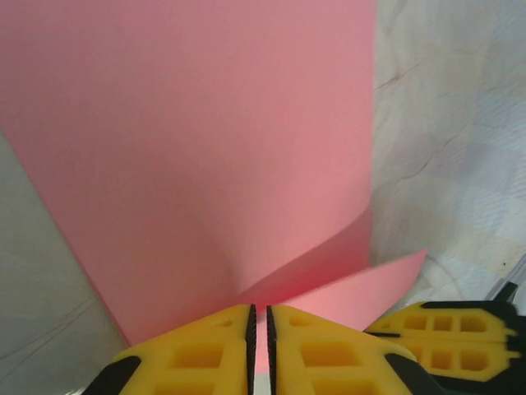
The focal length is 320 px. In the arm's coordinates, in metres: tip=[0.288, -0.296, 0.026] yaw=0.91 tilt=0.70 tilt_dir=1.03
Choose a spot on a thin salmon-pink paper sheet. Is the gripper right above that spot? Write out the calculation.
Thin salmon-pink paper sheet: pixel (191, 137)
Where the gripper would land: (242, 305)
Error right in the image ≈ -0.013 m
Error up in the image ≈ 0.054 m
Image right, in the arm's axes = (cos(yaw), sin(yaw)) = (cos(0.91), sin(0.91)) = (0.614, 0.790)
Image up, in the arm's axes = (-sin(yaw), cos(yaw)) = (-0.790, 0.614)
Move = error right * image right + error up * image up = -0.013 * (0.614, 0.790) + 0.054 * (-0.790, 0.614) = (-0.051, 0.023) m
New position = tip + move = (0.288, -0.296) + (-0.051, 0.023) = (0.237, -0.273) m
Length of the move = sqrt((-0.051)^2 + 0.023^2) = 0.056 m
Lined up (within 0.02 m)? 0.056 >= 0.02, so no
